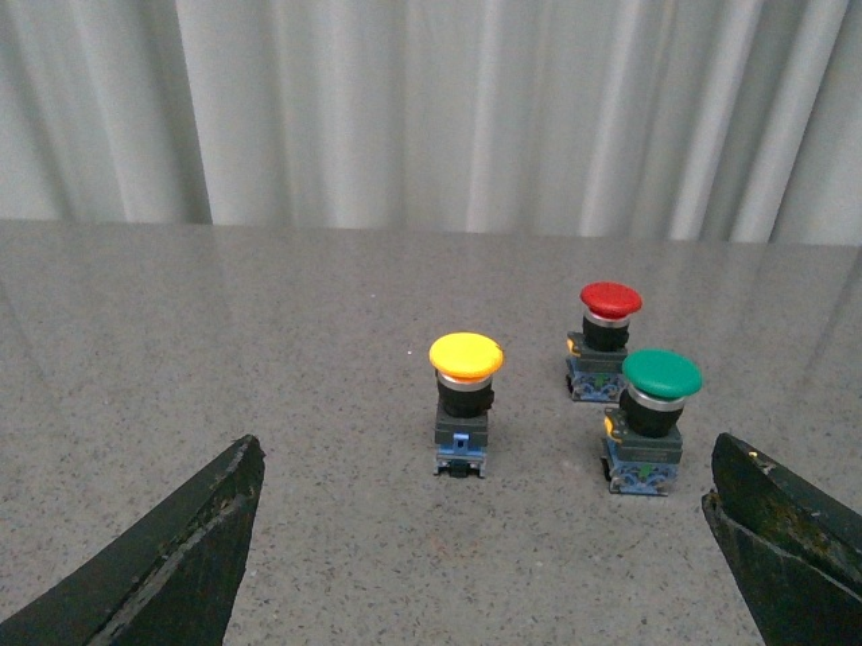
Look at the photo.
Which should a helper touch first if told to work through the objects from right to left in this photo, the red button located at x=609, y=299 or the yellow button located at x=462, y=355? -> the red button
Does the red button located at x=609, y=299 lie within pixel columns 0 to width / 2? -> no
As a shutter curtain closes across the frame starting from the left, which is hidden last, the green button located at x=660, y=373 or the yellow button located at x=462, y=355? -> the green button
